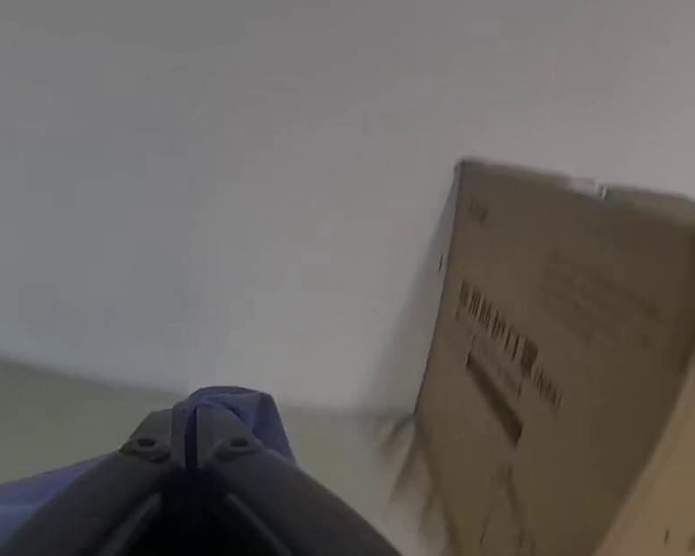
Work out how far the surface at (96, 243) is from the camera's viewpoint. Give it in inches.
Somewhere near 32.3 inches.

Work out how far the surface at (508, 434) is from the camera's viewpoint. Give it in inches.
Somewhere near 24.2 inches.

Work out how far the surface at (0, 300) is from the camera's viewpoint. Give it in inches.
Somewhere near 32.6 inches.

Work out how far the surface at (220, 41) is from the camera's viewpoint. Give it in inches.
Somewhere near 29.5 inches.

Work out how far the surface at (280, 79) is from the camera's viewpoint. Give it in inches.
Somewhere near 30.8 inches.

